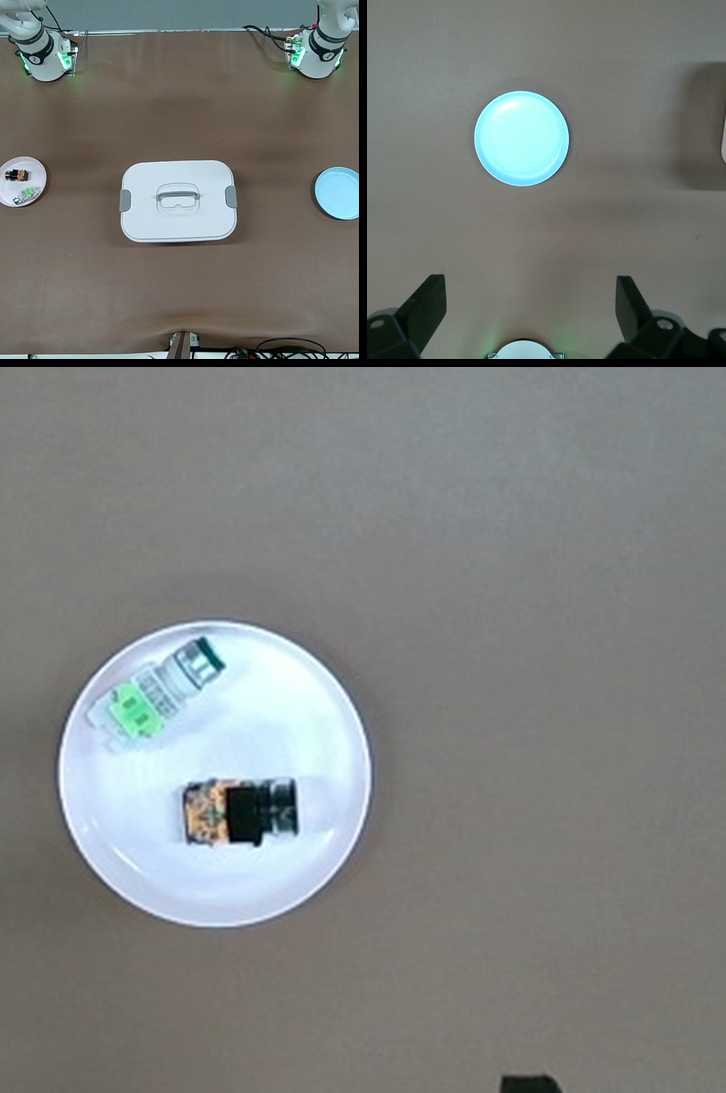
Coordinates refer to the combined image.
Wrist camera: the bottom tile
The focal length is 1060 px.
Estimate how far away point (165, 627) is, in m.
0.632
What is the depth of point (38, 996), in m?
0.668
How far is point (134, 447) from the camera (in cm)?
61.5
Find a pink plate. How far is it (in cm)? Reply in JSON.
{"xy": [306, 860], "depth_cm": 64.3}
